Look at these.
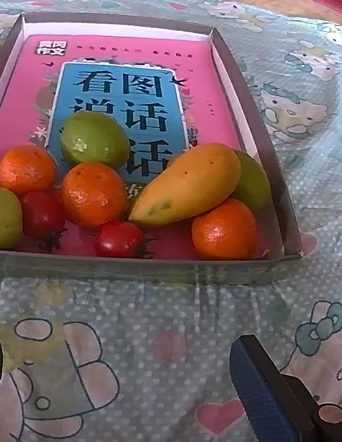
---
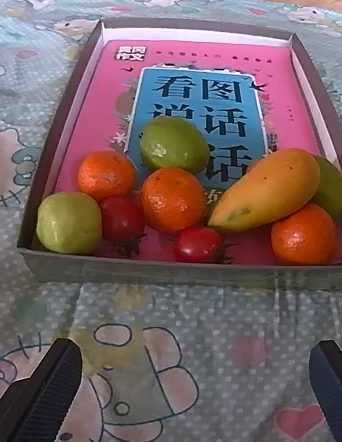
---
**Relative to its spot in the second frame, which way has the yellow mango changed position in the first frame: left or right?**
left

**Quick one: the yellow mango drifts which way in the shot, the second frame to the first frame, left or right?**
left

